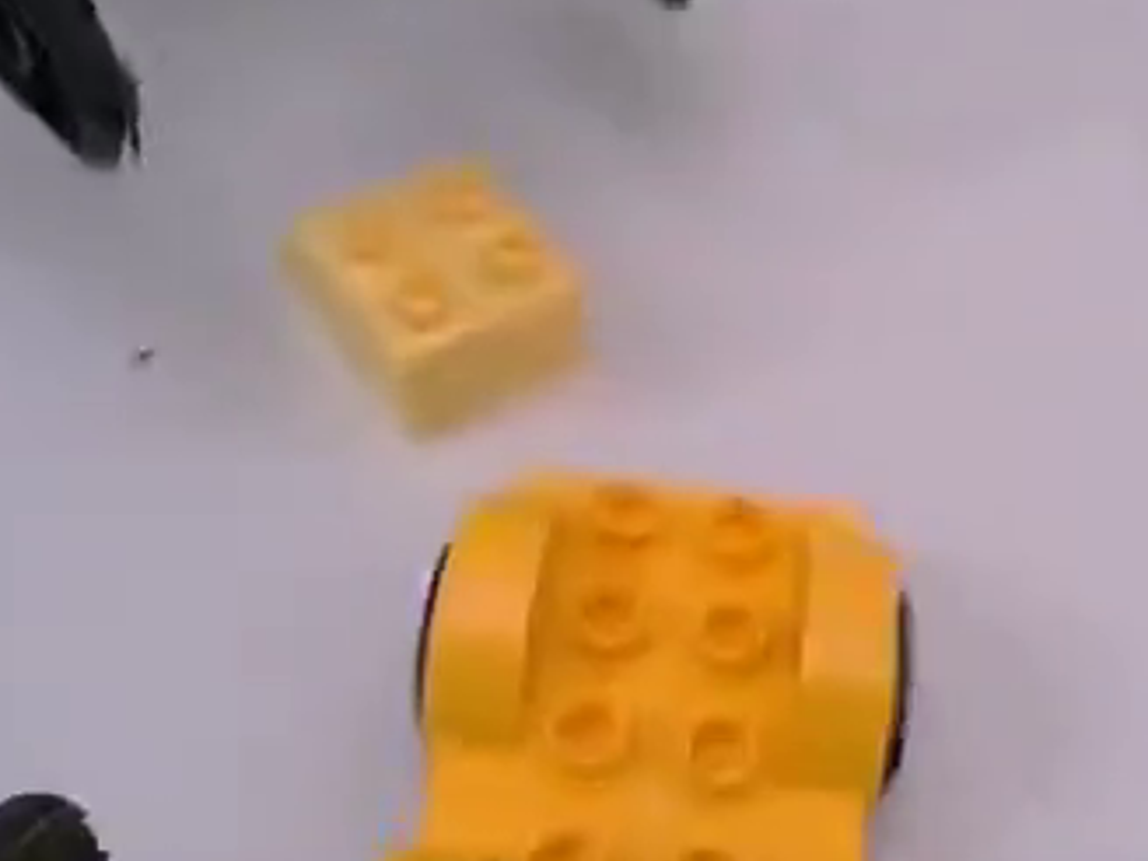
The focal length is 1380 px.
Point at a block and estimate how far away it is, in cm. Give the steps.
Position in the image: (435, 278)
Opposite edges: (377, 191), (519, 394)
Apparent size = √((519 − 377)² + (394 − 191)²) = 248 px
Real size ≈ 4.0 cm
Distance from the camera = focal length × real size / apparent size = 1380 × 4.0 / 248 = 22.3 cm
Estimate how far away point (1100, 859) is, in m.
0.180
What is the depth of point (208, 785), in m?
0.177
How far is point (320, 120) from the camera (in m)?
0.265
